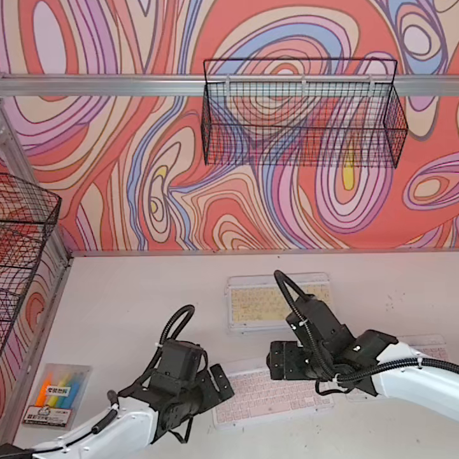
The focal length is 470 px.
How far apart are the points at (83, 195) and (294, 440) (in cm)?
75.6
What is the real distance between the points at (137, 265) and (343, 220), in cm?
56.2
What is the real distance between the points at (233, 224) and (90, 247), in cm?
39.5
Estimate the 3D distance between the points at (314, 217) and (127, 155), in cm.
47.0
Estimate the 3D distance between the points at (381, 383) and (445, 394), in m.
0.09
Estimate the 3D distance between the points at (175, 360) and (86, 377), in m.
0.38
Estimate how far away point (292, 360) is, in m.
0.79
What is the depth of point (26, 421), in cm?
91.7
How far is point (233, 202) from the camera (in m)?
1.15
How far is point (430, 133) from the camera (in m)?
1.01
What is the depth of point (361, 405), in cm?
96.0
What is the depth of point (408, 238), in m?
1.25
